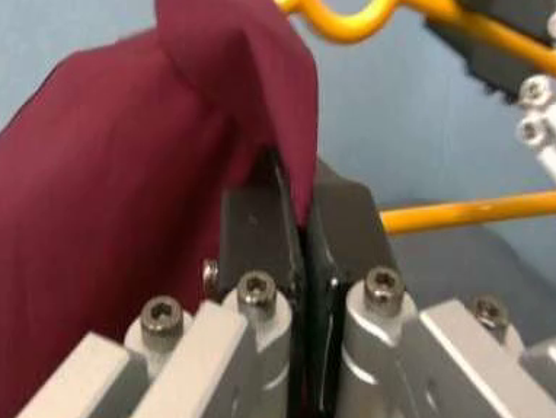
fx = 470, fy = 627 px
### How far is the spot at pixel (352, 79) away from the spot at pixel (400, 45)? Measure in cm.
roughly 7.8 centimetres

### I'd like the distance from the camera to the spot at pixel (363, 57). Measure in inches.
roughly 25.9 inches

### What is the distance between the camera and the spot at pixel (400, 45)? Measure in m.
roughly 0.672 metres

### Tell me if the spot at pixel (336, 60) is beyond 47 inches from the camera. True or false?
false

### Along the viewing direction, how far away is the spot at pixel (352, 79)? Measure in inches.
roughly 26.1 inches

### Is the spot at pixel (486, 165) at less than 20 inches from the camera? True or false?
false

